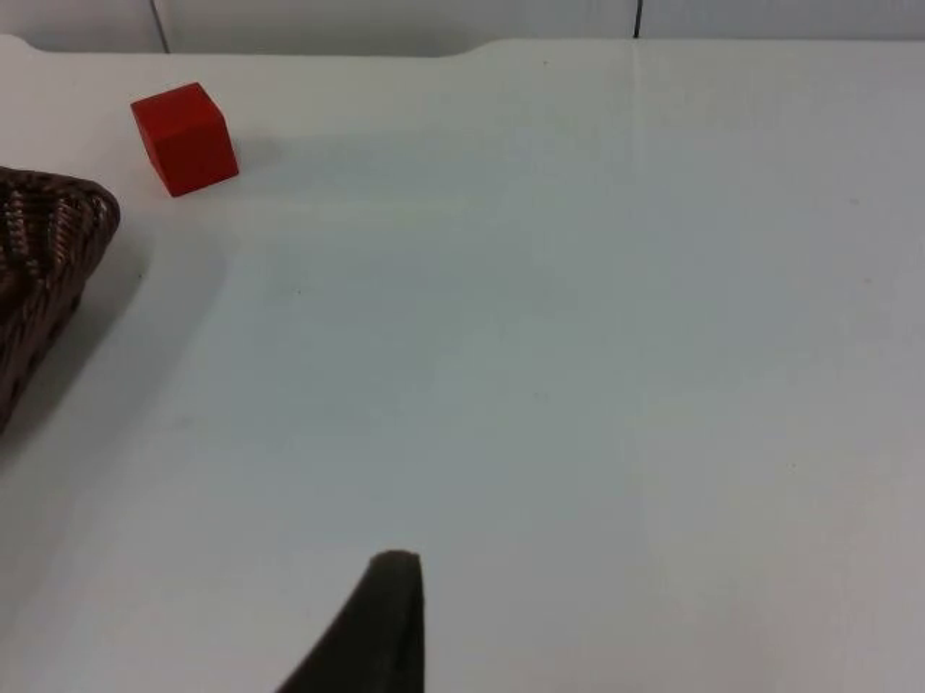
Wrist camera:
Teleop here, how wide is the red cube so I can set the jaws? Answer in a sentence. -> The width of the red cube is 2 inches.
